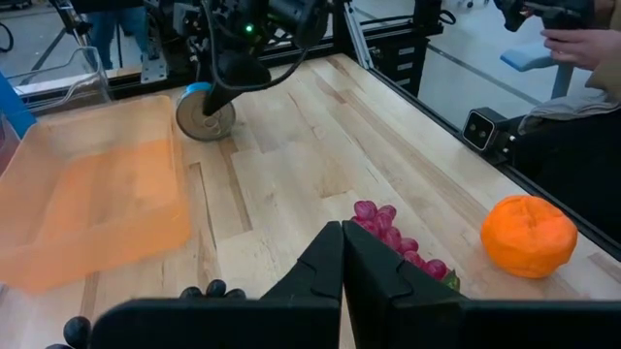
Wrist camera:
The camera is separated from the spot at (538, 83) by 2.35 m.
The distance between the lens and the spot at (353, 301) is 0.09 m.
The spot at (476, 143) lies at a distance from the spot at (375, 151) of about 0.14 m.
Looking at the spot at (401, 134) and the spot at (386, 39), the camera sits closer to the spot at (401, 134).
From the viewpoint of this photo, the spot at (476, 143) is 0.43 m away.
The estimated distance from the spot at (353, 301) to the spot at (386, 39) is 0.79 m.
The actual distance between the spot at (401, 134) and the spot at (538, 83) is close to 2.52 m.
